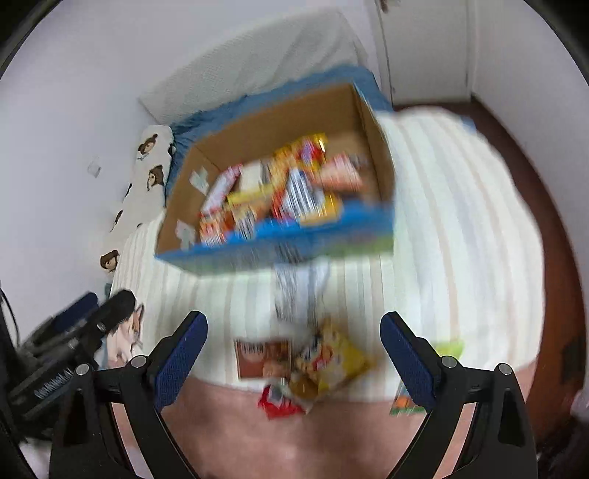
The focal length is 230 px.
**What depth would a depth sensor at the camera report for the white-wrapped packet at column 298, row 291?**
11.2 inches.

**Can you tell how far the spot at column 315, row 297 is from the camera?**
10.8 inches.

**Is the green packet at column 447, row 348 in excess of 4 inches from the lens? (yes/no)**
Yes.

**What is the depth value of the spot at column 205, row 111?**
50.1 inches.

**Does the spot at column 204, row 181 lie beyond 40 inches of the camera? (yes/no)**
No.

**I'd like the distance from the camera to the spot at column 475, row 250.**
8.1 inches.

